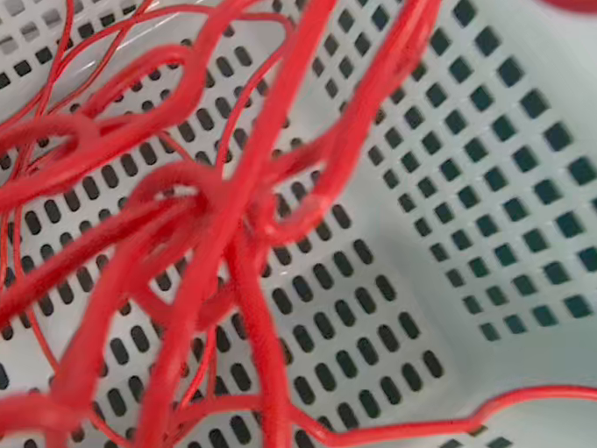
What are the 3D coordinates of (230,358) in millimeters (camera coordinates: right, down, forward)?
(-28, 49, 234)

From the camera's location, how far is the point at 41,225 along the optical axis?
0.239m

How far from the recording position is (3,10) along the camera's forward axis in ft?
0.682

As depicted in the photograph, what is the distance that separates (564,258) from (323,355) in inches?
3.57

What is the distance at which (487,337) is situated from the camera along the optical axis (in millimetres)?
231

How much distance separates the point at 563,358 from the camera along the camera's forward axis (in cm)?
20.4

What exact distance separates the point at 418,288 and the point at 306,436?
6.9cm

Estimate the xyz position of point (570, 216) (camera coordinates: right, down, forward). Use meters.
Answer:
(0.073, -0.003, 0.185)

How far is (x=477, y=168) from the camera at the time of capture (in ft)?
0.660

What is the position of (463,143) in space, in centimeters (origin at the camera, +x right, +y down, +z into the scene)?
(4.9, -2.4, 20.2)

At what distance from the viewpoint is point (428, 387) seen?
0.790 feet

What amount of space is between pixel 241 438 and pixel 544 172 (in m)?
0.137

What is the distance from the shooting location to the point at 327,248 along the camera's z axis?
24.6cm

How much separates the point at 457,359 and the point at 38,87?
20.2 centimetres

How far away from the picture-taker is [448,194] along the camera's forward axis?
217 millimetres

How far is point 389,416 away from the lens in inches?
9.34
